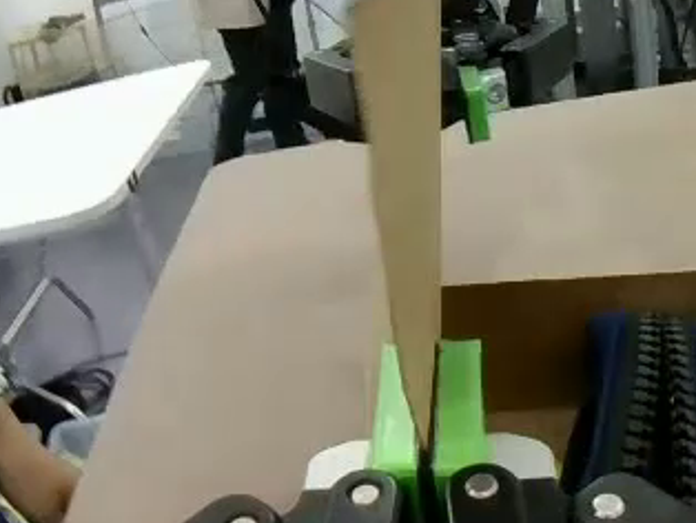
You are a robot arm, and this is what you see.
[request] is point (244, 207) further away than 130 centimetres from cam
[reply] Nope.
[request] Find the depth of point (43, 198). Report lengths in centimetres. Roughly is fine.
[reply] 91 centimetres.
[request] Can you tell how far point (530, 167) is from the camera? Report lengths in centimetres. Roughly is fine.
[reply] Depth: 72 centimetres.
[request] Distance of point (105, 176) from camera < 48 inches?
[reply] Yep.
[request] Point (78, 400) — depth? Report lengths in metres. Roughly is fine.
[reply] Depth: 1.99 metres.
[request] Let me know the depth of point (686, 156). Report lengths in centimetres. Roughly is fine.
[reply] Roughly 67 centimetres.
